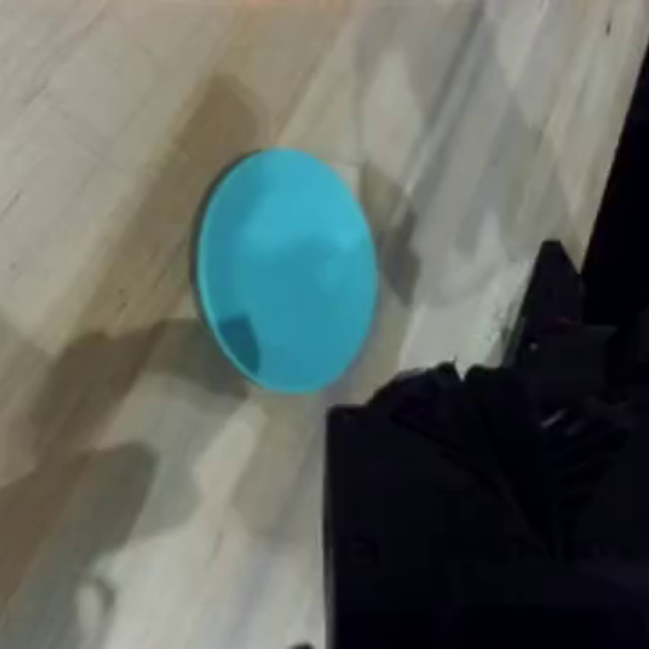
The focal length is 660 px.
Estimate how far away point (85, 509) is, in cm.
24.3
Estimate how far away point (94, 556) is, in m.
0.246
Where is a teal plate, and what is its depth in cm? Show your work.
Pixel: (285, 251)
Endpoints: (285, 150), (285, 392)
Apparent size = 392 − 150 = 242 px
True size ≈ 11.3 cm
Distance from the camera = focal length × true size / apparent size = 660 × 11.3 / 242 = 30.8 cm
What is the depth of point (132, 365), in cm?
25.8
